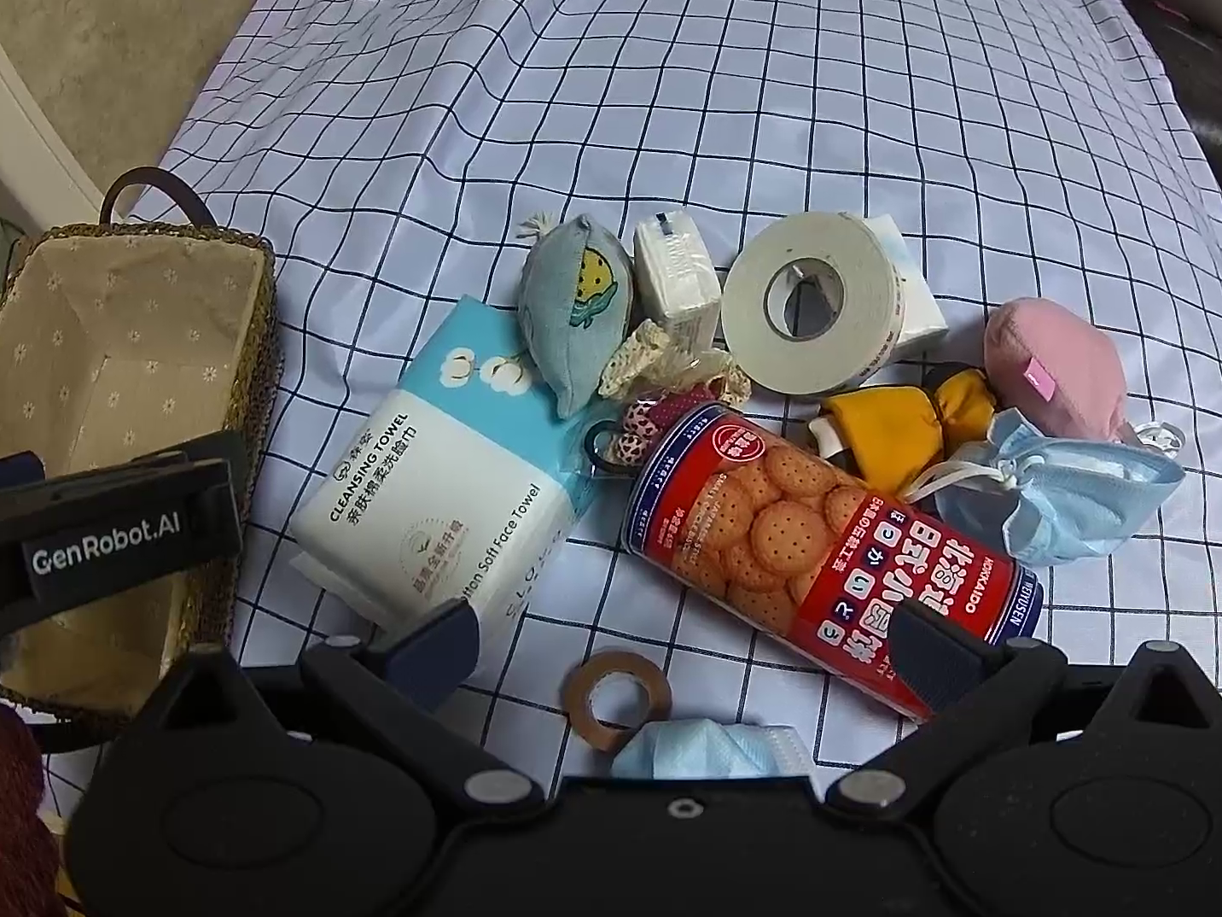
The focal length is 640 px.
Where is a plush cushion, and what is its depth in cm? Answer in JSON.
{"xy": [1061, 373], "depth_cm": 23.3}
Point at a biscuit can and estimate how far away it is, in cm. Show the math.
Position in the image: (809, 545)
Edge pixels: (786, 643), (870, 490)
Apparent size = √((870 - 786)² + (643 - 490)²) = 175 px
Actual size ≈ 6.5 cm
Distance from the camera = focal length × actual size / apparent size = 640 × 6.5 / 175 = 23.8 cm
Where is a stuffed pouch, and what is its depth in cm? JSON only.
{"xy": [575, 306], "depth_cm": 22.7}
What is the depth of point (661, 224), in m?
0.268
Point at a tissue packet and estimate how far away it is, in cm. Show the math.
Position in the image: (677, 283)
Edge pixels: (640, 294), (715, 272)
Apparent size = √((715 - 640)² + (294 - 272)²) = 78 px
Actual size ≈ 3.3 cm
Distance from the camera = focal length × actual size / apparent size = 640 × 3.3 / 78 = 27.1 cm
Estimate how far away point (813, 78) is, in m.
0.374
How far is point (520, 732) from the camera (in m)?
0.251
